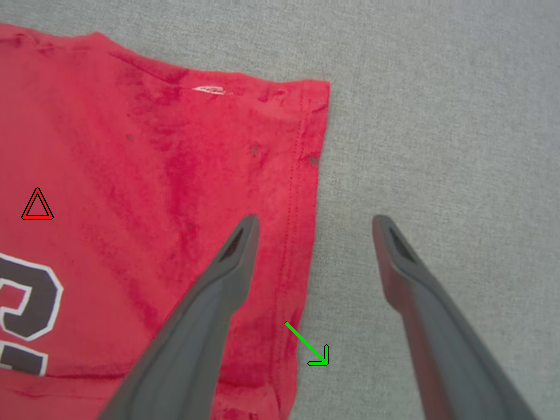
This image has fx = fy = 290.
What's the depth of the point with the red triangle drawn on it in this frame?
0.178 meters
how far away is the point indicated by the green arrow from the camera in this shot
0.175 meters
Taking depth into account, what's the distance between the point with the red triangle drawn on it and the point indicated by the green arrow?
0.197 meters
